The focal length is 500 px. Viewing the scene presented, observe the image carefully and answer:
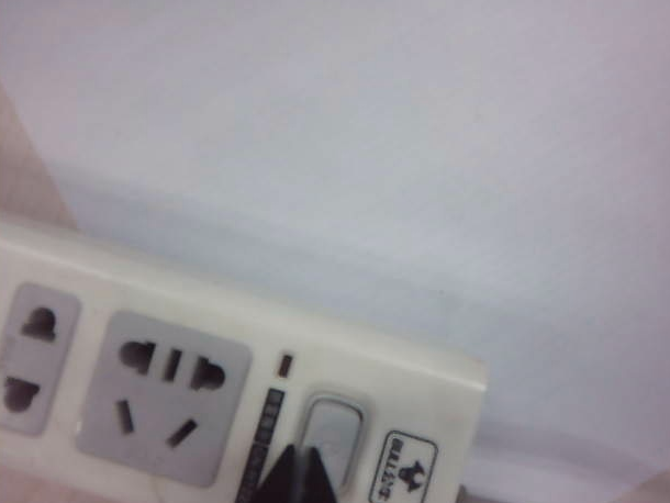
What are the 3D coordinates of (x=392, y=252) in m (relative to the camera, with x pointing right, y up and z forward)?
(0.018, 0.000, 0.151)

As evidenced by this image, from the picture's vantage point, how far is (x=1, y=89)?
15.3 cm

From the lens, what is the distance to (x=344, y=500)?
4.56 inches

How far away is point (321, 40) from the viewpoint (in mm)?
152

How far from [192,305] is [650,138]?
0.467ft

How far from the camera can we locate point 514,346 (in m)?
0.150

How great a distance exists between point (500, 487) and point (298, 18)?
0.154 meters

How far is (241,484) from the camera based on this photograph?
0.116 meters

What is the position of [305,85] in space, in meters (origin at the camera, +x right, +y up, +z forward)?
(-0.009, 0.050, 0.152)

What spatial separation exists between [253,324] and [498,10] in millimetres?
119

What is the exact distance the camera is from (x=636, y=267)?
0.151 meters

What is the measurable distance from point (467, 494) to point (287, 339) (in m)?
0.079

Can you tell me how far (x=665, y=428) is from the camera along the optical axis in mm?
150

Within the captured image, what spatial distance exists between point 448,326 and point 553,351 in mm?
33

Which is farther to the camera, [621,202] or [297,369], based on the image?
[621,202]

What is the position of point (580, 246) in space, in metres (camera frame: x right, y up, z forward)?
(0.075, 0.002, 0.151)

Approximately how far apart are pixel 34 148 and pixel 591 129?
16.8cm

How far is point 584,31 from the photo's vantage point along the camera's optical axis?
5.98 inches

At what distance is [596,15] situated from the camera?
0.152 meters

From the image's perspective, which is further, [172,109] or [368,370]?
[172,109]

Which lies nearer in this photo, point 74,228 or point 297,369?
point 297,369
